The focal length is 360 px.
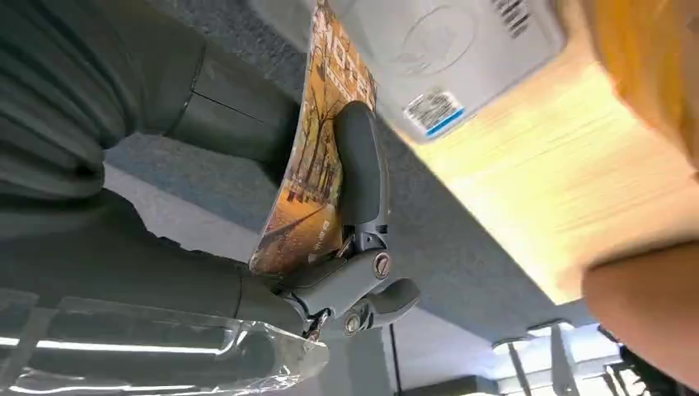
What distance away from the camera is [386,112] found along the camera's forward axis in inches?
7.25

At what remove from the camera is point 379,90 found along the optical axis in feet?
0.57

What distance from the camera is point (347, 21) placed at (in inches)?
5.98

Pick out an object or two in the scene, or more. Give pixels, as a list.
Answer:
- card (313, 165)

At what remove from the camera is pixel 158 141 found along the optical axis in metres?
1.20
